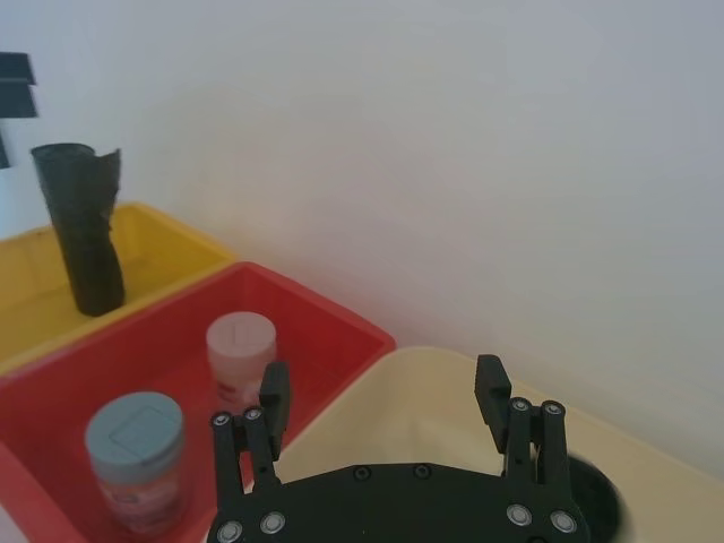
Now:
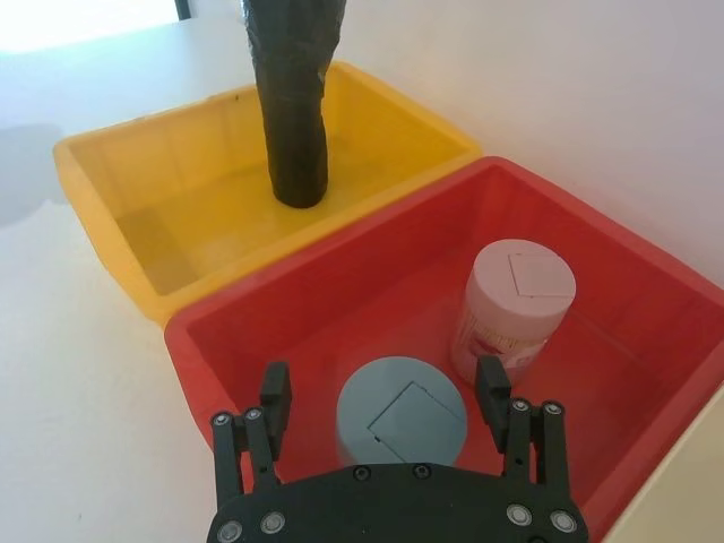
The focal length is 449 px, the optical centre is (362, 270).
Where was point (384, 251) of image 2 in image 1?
[158, 336]
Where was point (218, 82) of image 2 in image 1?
[32, 221]
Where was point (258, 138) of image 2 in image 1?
[63, 264]
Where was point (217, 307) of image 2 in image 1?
[4, 386]
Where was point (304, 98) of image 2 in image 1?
[93, 232]
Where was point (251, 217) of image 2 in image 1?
[54, 328]
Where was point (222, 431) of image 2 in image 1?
on the gripper
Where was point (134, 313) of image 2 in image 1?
out of view
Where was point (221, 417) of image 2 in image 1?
on the gripper
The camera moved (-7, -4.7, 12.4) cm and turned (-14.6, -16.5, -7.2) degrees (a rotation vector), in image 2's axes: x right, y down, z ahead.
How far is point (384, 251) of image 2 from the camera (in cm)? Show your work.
Match in image 1: (158, 336)
Lens distortion: small
Corrected for the turn = (158, 336) rotated by (14.6, 16.5, 7.2) degrees = (300, 203)
Parallax in x = 300 - 384 = -84 px
Pixels from centre = 300 - 362 = -62 px
Depth = (focal length * move right - pixels from centre * move ahead) / parallax = (449 * (-7) - (-62) * 12.4) / (-84) = (-3143 - (-768.8)) / (-84) = -2374.2 / (-84) = 28.3 cm
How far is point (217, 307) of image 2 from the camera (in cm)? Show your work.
Match in image 1: (4, 386)
Lens distortion: small
Corrected for the turn = (4, 386) rotated by (14.6, 16.5, 7.2) degrees = (182, 230)
Parallax in y = 230 - 307 = -77 px
Pixels from centre = 230 - 270 = -40 px
Depth = (focal length * move down - pixels from centre * move ahead) / parallax = (449 * (-4.7) - (-40) * 12.4) / (-77) = (-2110.3 - (-496)) / (-77) = -1614.3 / (-77) = 21.0 cm
